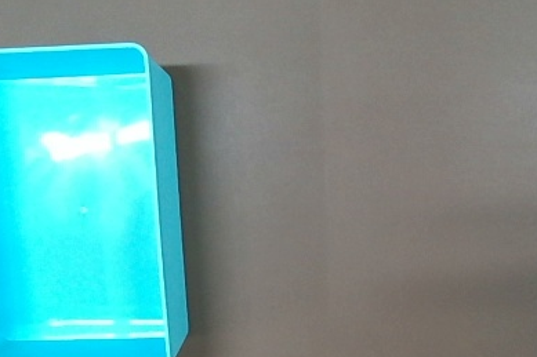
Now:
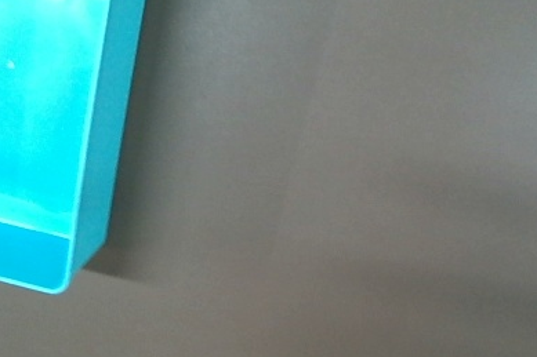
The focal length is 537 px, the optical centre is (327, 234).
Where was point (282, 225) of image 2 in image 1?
[331, 276]
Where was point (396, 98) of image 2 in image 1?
[393, 144]
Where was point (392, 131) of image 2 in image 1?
[398, 171]
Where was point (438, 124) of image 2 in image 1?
[434, 155]
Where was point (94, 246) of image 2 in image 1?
[182, 336]
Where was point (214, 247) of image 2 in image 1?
[280, 311]
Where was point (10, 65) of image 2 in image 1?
[84, 210]
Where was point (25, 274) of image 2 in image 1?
out of view
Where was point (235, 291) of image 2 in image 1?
[307, 344]
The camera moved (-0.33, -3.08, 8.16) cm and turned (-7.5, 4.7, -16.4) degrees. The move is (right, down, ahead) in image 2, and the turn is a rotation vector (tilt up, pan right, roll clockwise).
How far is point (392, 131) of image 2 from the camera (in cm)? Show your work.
Match in image 1: (398, 171)
Lens distortion: small
With the camera's turn undone = (398, 171) rotated by (7.5, -4.7, 16.4) degrees = (380, 117)
Shift in y = 117 − 131 = -14 px
Pixels from centre = 117 − 234 = -117 px
Depth = (focal length × move down − pixels from centre × move ahead) / shift = (537 × (-3.08) − (-117) × 8.16) / (-14) = (-1653.96 − (-954.72)) / (-14) = -699.24 / (-14) = 49.9 cm
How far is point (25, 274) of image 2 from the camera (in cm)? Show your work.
Match in image 1: out of view, so can't triangulate
Depth ≈ 44.9 cm
